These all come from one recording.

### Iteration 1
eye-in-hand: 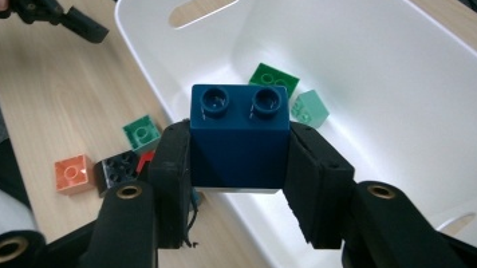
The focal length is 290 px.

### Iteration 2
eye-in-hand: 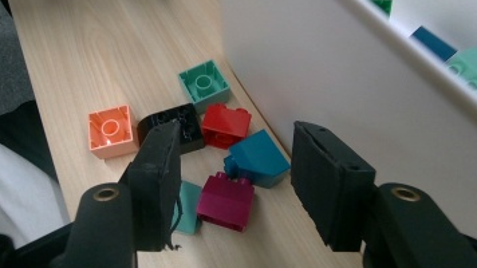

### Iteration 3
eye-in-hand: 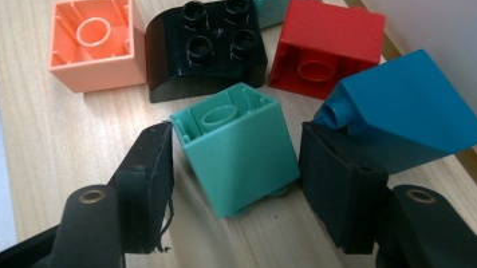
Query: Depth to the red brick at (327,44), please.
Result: 9.2 centimeters
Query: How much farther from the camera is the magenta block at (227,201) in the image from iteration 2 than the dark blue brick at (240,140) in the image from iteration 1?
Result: 8.2 centimeters
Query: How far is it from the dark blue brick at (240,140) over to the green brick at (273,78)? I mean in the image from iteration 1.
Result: 24.5 centimeters
